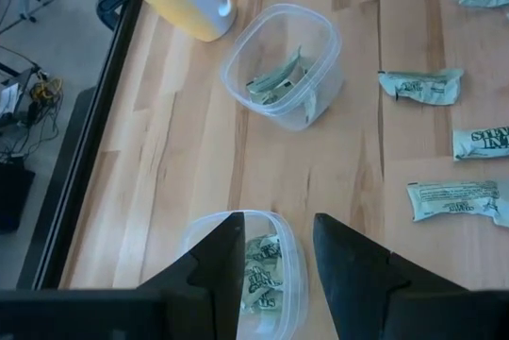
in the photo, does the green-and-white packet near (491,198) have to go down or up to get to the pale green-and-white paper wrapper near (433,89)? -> Up
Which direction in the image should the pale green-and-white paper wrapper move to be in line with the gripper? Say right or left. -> Left
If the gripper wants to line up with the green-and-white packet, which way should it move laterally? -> Right
